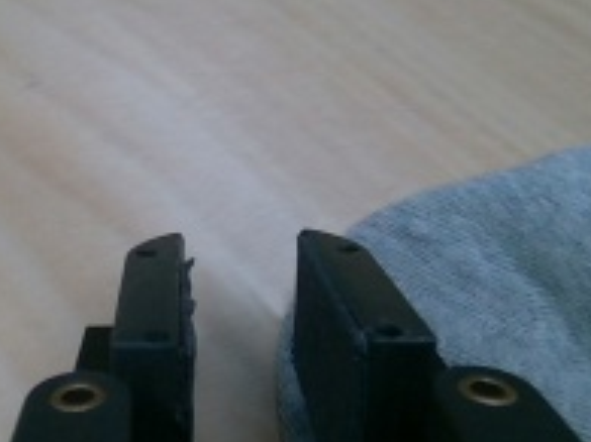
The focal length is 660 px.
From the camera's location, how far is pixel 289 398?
107 mm

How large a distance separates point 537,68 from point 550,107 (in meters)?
0.011

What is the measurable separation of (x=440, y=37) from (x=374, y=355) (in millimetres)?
104

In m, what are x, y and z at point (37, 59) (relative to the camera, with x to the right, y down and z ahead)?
(-0.057, -0.036, 0.139)

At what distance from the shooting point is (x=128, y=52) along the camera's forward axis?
0.468 ft

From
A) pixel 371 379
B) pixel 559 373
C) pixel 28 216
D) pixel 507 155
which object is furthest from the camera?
pixel 507 155

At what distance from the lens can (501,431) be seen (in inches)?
2.50

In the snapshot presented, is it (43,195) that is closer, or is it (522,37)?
(43,195)

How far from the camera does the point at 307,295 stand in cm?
8.7

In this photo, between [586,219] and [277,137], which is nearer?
[586,219]

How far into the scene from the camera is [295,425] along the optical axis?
10.5 cm

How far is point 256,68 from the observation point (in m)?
0.145

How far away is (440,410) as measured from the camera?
67 mm

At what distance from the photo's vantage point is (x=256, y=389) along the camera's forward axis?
109mm

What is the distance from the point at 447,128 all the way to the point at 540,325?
0.175 feet

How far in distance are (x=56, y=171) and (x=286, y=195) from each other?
0.046 metres

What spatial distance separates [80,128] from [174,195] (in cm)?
2.5

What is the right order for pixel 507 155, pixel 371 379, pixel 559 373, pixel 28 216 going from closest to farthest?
1. pixel 371 379
2. pixel 559 373
3. pixel 28 216
4. pixel 507 155

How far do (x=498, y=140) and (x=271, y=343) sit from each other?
0.064 m

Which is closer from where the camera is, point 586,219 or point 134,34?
point 586,219

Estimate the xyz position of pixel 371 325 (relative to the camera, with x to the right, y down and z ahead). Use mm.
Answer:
(8, 11, 72)

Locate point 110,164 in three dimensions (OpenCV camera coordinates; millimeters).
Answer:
(-37, -11, 128)

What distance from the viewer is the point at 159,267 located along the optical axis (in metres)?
0.084
